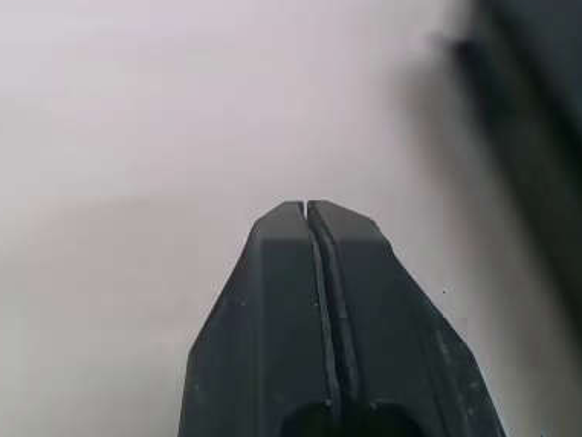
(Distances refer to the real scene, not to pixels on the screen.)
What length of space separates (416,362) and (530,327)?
66 mm

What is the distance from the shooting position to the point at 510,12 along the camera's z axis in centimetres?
13.2

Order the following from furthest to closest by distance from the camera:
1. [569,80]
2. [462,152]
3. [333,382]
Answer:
[462,152] > [569,80] > [333,382]

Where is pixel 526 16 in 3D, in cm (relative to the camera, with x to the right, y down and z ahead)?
(5.1, -4.4, 13.0)

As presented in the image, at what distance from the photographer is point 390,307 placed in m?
0.068

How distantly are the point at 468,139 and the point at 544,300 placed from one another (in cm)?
4.6

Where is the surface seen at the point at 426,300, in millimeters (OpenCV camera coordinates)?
(15, 9, 69)

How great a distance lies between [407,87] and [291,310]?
0.359 ft

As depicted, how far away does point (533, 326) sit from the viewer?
121mm

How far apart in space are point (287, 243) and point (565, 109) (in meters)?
0.070

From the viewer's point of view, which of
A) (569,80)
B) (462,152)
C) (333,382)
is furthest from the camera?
(462,152)

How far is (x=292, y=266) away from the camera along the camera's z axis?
72mm

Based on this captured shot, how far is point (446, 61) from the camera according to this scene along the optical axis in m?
0.166

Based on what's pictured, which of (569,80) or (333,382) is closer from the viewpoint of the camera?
(333,382)

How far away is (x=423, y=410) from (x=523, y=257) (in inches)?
3.15

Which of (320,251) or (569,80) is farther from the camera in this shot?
(569,80)

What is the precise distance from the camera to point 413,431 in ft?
0.195

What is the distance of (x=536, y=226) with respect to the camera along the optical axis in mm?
133

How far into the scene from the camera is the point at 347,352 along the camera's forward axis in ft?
0.207

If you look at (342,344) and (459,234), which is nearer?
(342,344)

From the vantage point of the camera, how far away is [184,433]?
6.1cm

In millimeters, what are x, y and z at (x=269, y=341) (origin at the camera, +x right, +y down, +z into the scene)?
(-2, 13, 64)
